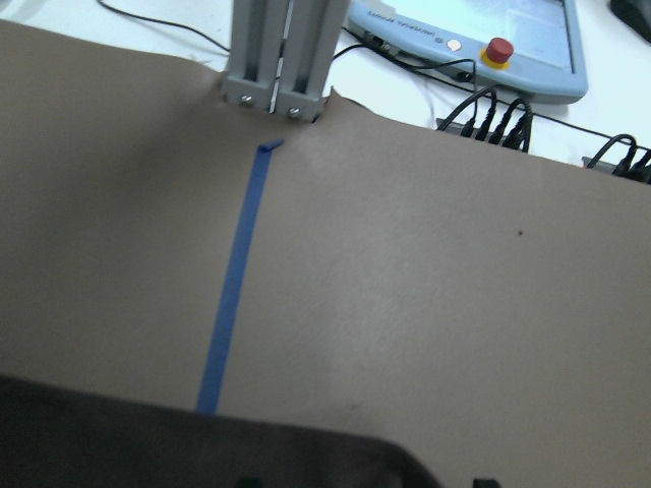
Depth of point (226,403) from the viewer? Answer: Around 233 millimetres.
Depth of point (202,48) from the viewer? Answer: Around 498 millimetres.
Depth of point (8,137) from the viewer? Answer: Around 274 millimetres.
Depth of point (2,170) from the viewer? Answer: Around 263 millimetres.
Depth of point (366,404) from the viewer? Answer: Around 250 millimetres.
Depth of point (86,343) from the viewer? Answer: Around 231 millimetres.
